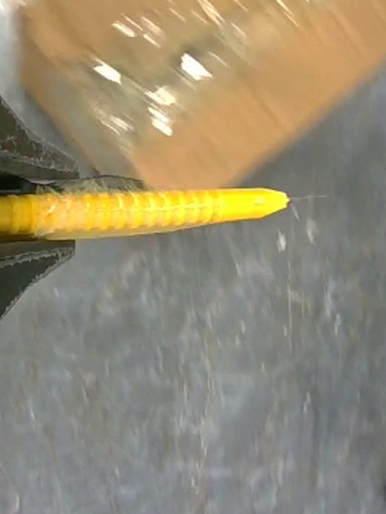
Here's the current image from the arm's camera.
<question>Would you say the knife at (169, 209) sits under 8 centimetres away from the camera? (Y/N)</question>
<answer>N</answer>
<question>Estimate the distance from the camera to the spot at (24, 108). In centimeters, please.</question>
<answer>34.0 centimetres</answer>
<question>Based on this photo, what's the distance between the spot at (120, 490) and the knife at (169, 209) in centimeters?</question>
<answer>32.2 centimetres</answer>
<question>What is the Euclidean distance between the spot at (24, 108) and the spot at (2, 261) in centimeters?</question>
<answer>27.3 centimetres</answer>
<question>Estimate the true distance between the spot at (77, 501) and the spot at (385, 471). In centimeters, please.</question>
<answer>23.8 centimetres</answer>
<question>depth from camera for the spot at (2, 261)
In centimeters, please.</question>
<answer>9.3 centimetres</answer>
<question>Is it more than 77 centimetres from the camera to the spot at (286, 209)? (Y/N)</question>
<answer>N</answer>
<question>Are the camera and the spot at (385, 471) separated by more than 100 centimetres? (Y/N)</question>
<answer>N</answer>
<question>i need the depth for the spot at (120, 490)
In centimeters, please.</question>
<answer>40.0 centimetres</answer>
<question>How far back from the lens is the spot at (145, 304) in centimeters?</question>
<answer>38.5 centimetres</answer>
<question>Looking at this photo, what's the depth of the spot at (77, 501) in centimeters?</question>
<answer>39.1 centimetres</answer>
